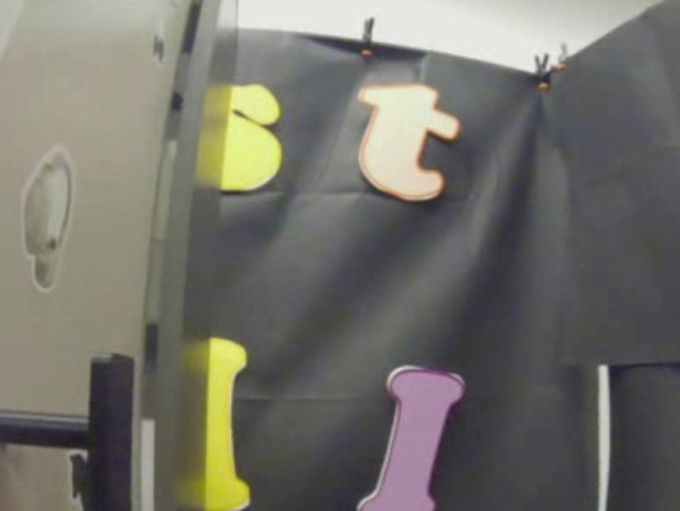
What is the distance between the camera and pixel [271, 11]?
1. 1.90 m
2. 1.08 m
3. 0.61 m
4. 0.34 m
2
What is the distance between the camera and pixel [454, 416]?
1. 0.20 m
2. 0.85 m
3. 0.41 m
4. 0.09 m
2
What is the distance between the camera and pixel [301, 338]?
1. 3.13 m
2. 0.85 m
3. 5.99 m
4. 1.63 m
2
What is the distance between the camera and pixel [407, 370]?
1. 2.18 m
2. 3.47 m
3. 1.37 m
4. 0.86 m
4
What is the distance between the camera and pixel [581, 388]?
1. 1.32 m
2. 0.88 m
2
